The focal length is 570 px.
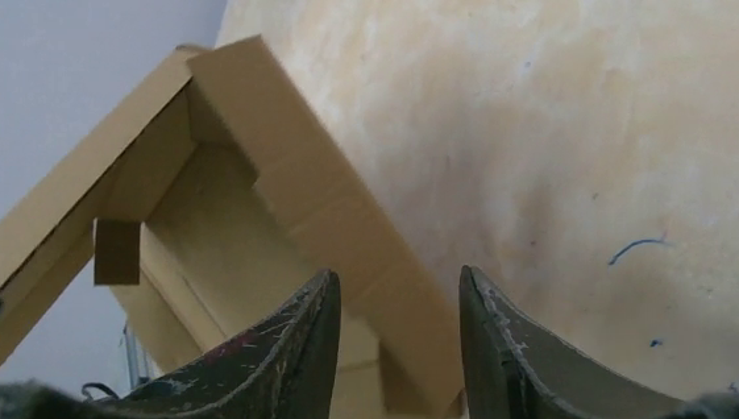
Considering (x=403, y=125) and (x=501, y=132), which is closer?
(x=501, y=132)

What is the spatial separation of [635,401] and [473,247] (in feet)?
0.520

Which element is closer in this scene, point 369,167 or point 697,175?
point 697,175

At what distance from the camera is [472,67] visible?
248 millimetres

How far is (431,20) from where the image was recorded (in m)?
0.288

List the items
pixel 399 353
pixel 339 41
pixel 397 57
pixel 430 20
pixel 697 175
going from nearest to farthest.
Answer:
pixel 697 175 < pixel 399 353 < pixel 430 20 < pixel 397 57 < pixel 339 41

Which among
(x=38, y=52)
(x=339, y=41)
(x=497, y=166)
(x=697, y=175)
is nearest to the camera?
(x=697, y=175)

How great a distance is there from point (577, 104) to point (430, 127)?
0.292 feet

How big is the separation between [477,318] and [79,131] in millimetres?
773

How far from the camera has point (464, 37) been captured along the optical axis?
0.258 meters

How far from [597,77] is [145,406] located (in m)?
0.170

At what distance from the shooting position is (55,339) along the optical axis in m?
0.847

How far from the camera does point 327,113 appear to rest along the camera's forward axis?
38.0 centimetres

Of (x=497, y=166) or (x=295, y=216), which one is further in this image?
(x=497, y=166)

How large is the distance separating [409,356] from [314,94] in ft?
0.904

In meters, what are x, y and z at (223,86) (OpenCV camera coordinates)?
(-0.047, -0.040, 0.189)

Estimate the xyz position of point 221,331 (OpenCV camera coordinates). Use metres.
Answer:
(-0.084, 0.070, 0.336)

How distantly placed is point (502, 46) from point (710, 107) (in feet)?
0.331

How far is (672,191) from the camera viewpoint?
154mm

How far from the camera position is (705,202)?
14.4 centimetres

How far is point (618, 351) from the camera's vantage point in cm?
15.9

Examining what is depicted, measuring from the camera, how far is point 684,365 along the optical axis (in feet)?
0.464

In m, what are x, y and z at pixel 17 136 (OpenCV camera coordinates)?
(-0.436, -0.091, 0.740)
